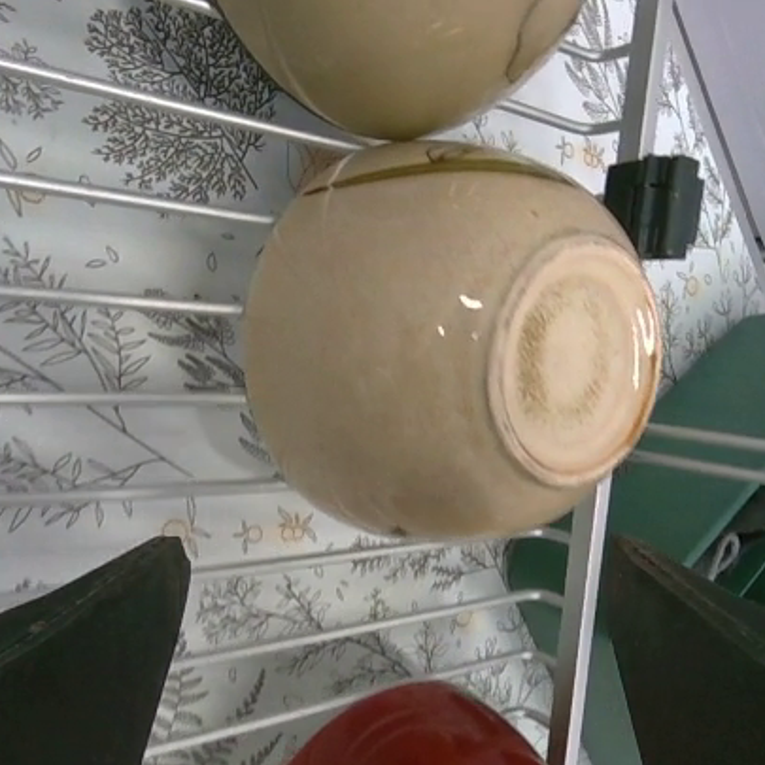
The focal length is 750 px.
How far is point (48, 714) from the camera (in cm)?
9.1
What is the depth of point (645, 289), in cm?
18.2
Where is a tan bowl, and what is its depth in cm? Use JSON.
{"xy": [450, 325], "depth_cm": 16.0}
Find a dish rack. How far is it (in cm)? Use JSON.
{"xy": [590, 524], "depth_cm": 25.3}
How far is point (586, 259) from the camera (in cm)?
16.9
